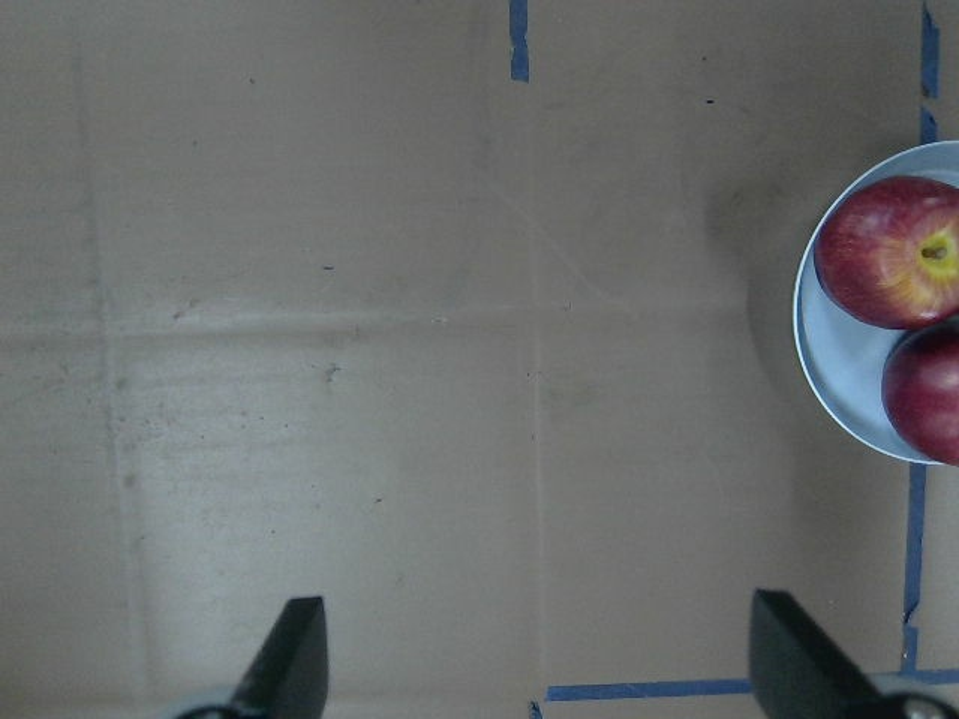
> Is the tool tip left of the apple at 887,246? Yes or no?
yes
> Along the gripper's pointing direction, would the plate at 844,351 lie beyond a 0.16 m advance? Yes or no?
yes
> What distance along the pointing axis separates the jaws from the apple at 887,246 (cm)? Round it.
19
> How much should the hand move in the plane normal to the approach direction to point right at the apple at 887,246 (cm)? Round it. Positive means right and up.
(+18, +9)
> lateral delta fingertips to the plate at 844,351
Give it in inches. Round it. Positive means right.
+8
